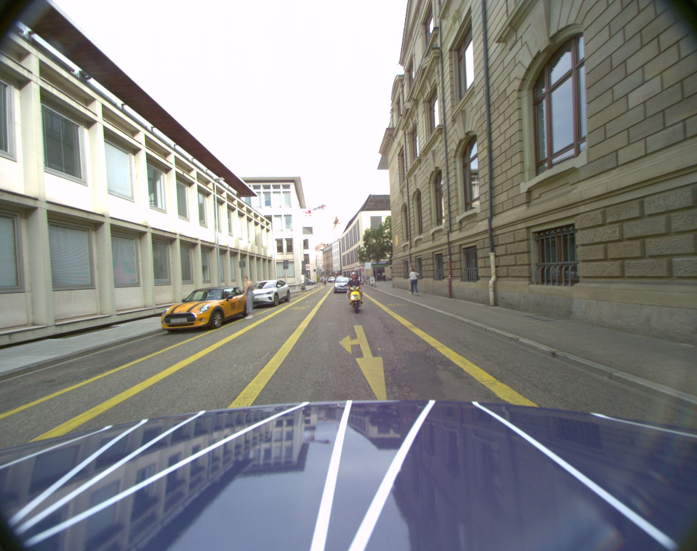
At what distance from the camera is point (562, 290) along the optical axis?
265 inches

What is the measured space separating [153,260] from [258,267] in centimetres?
1403

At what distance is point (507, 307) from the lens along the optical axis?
338 inches

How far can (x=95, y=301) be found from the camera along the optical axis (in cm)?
895

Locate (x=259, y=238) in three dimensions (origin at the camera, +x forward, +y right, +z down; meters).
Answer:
(26.51, -9.81, -4.26)

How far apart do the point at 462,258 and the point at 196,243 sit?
15.0 metres

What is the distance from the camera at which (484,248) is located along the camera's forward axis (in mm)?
9856

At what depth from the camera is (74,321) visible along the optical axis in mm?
8216

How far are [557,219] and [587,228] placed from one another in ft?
3.00

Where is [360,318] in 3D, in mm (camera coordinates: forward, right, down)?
(9695, 409, 1591)

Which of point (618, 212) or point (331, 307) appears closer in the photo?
point (618, 212)

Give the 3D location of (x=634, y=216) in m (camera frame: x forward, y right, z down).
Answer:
(4.81, 5.59, -1.21)

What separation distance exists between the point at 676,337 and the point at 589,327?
1541 millimetres

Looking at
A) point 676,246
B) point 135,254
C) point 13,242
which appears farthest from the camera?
point 135,254

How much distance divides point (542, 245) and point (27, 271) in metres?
15.1

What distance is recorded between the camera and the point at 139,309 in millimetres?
10821

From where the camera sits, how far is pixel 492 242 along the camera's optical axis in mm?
9139

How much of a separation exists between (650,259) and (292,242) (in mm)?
32618

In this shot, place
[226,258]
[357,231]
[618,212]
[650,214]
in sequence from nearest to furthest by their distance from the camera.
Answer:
[650,214]
[618,212]
[226,258]
[357,231]

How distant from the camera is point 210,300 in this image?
1049 cm

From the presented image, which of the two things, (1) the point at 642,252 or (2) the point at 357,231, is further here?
(2) the point at 357,231

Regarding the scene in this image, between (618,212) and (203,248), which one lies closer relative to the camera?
(618,212)

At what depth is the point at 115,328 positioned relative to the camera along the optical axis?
945 centimetres
